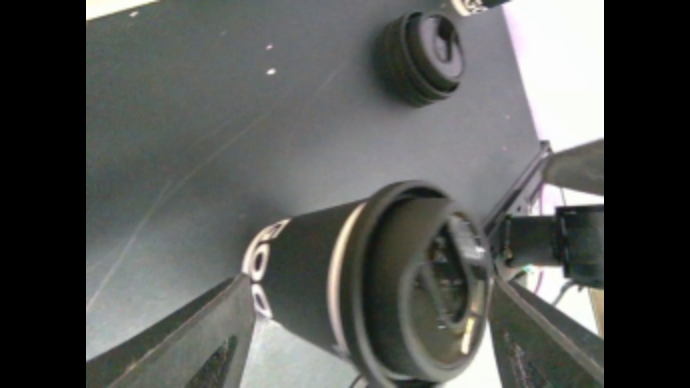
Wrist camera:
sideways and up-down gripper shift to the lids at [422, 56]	42 mm to the right, then 36 mm up.
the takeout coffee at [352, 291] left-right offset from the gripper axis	7 mm to the left.
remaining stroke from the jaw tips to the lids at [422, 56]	249 mm.
